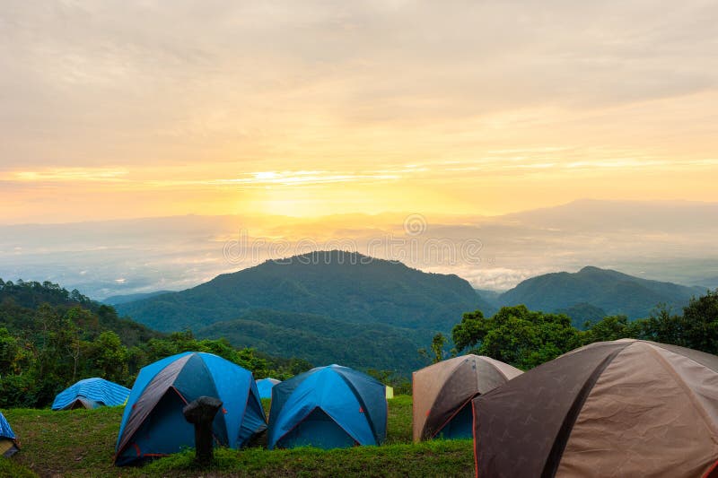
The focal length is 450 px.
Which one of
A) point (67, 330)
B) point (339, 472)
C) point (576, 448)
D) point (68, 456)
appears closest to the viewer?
point (576, 448)

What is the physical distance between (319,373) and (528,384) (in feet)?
20.3

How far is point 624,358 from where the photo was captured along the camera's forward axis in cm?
482

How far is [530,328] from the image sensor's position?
78.4 ft

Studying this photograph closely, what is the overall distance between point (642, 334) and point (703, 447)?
17823 millimetres

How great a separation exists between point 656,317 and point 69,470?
2104cm

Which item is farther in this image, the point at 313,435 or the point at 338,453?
the point at 313,435

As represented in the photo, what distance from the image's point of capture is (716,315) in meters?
16.8

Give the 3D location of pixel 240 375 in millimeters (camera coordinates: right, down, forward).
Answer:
(-2730, 3156, 10383)

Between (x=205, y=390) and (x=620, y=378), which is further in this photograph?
(x=205, y=390)

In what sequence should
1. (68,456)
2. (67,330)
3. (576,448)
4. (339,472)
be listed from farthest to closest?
(67,330), (68,456), (339,472), (576,448)

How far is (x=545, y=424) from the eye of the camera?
4.73 metres

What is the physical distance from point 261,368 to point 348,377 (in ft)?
73.3

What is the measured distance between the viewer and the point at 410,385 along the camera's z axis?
84.7 ft

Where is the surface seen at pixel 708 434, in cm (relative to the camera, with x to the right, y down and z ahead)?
(303, 170, 389)

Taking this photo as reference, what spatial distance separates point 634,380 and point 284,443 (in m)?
7.00

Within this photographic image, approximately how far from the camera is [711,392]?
4273 millimetres

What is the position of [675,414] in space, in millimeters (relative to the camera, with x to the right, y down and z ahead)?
(2921, 1624, 4145)

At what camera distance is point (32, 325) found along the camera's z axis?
48125mm

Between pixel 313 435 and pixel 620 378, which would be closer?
pixel 620 378

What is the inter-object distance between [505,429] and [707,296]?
17069 mm

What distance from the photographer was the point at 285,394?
1064 centimetres

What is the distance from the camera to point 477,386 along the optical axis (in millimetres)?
9523
